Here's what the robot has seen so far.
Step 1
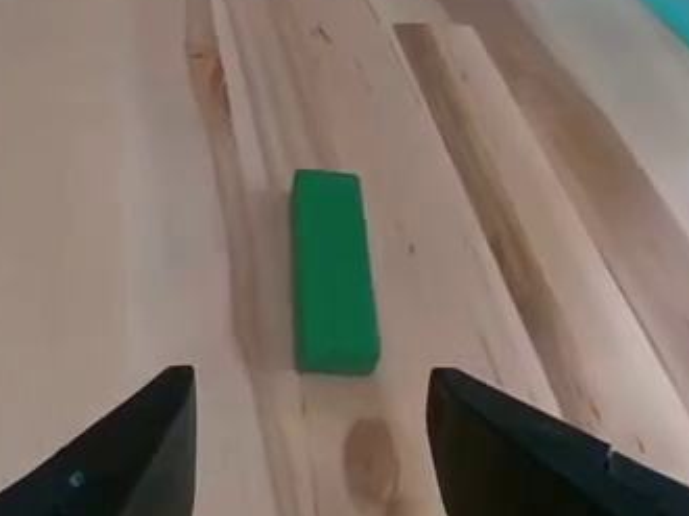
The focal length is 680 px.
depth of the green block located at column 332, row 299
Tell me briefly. 209 mm, roughly.
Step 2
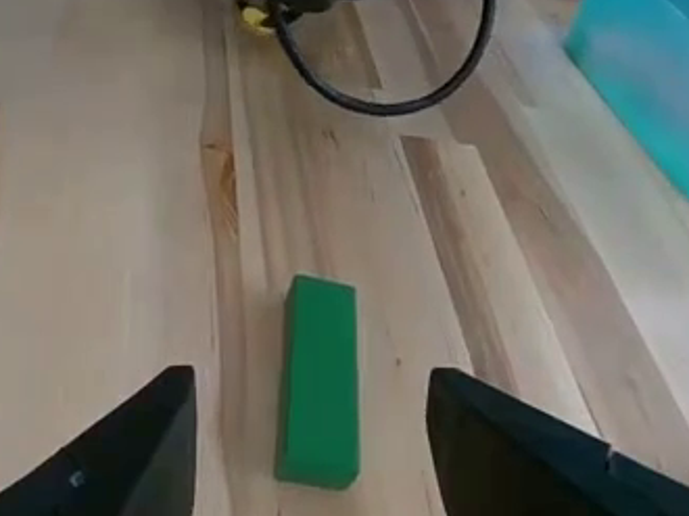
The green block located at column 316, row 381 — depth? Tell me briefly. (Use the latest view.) 221 mm from the camera.
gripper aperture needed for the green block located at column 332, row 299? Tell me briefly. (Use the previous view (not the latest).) roughly 25 mm
